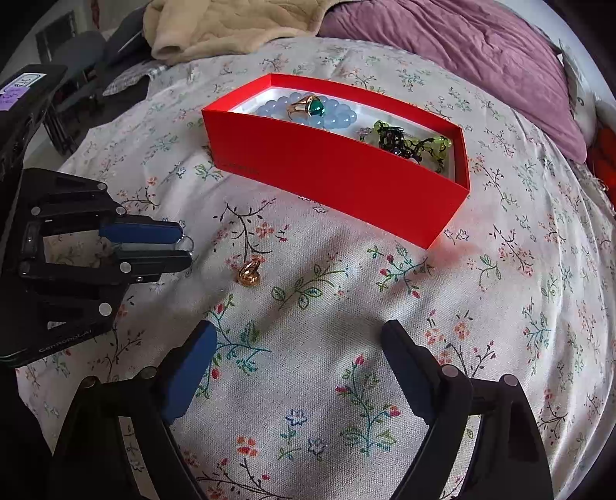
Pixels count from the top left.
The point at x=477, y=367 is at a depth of 9.9 cm.
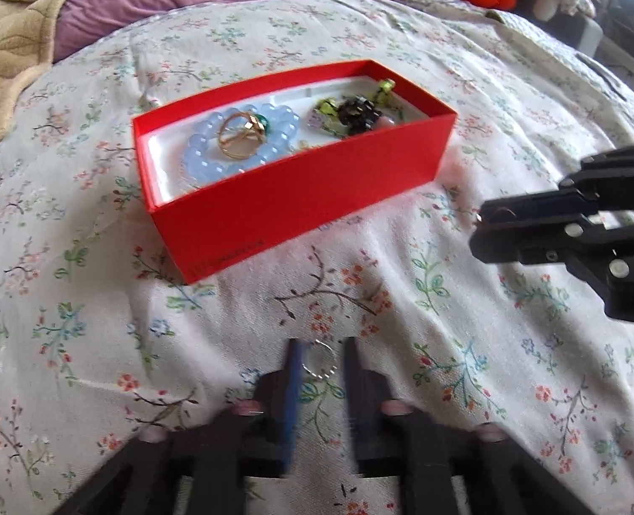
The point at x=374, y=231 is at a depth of 17.6 cm.
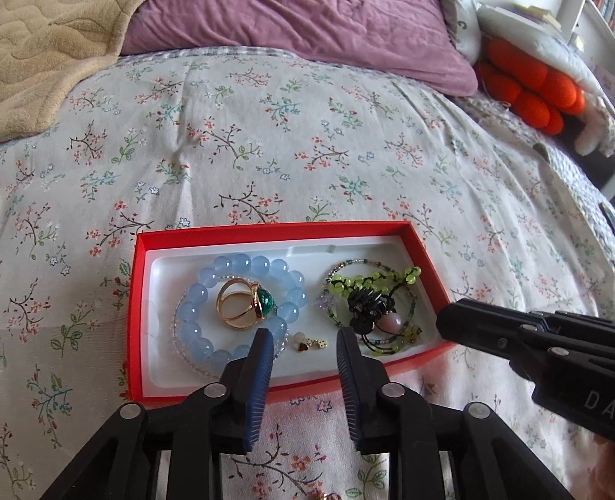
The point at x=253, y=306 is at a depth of 13.9 cm.
